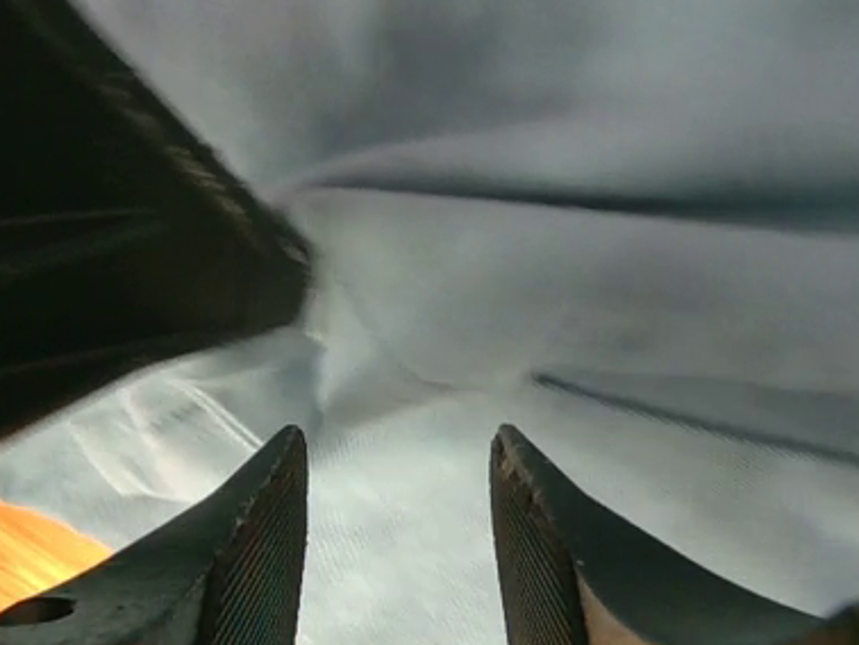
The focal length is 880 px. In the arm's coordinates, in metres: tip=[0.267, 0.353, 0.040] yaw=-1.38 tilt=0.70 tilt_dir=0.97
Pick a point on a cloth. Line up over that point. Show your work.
Cloth: pixel (696, 132)
Going straight down, the gripper lands at: (463, 405)
Offset right in the image ≈ 0.038 m
Offset up in the image ≈ 0.054 m
Image right, in the arm's axes = (cos(yaw), sin(yaw)) = (cos(-1.38), sin(-1.38)) = (0.190, -0.982)
Image up, in the arm's axes = (-sin(yaw), cos(yaw)) = (0.982, 0.190)
Move = offset right × image right + offset up × image up = 0.038 × (0.190, -0.982) + 0.054 × (0.982, 0.190) = (0.060, -0.027) m
New position = tip + move = (0.267, 0.353) + (0.060, -0.027) = (0.327, 0.326) m
Length of the move = √(0.060² + (-0.027)²) = 0.066 m
Already lined up (within 0.02 m)? 0.066 ≥ 0.02, so no
